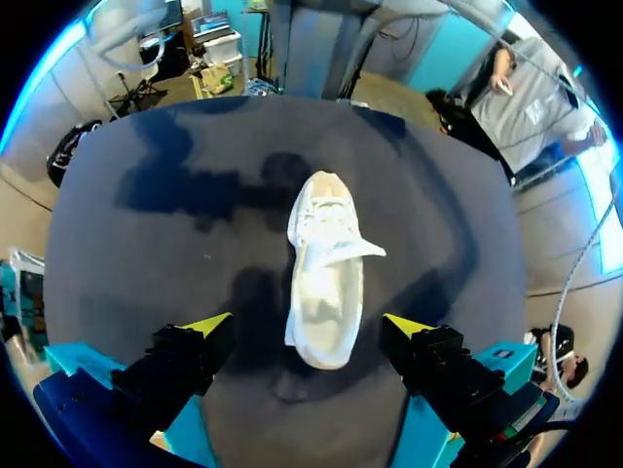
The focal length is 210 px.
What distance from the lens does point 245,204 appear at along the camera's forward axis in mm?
342

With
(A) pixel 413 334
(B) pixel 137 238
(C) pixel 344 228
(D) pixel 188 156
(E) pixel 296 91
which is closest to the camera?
(A) pixel 413 334

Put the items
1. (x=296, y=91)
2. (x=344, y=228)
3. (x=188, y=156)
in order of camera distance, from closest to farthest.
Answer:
1. (x=344, y=228)
2. (x=188, y=156)
3. (x=296, y=91)

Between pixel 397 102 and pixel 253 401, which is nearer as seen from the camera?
pixel 253 401

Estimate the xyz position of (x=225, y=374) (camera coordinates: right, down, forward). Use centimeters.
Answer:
(-14.0, 22.6, 26.8)

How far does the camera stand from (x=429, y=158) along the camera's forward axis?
1.435 feet

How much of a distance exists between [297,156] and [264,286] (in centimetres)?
24.8

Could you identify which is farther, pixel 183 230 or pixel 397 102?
pixel 397 102

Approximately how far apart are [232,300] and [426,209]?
0.42 meters

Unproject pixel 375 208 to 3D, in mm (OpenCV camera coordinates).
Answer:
(124, -59, 374)

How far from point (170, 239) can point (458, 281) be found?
0.59 metres

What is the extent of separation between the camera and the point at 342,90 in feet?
2.40

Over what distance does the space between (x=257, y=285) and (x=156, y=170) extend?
12.94 inches

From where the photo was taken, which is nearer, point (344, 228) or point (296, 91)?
point (344, 228)

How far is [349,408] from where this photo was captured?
0.28 metres

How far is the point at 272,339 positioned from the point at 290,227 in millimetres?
182

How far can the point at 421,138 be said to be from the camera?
0.45 meters

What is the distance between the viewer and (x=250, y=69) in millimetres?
1311

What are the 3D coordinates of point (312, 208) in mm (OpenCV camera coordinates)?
(4, -40, 267)

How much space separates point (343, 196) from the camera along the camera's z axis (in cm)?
28.9

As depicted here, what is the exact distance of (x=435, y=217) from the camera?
0.39 meters

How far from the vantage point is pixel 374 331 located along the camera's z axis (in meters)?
0.32

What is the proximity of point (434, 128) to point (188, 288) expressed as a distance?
2.33m
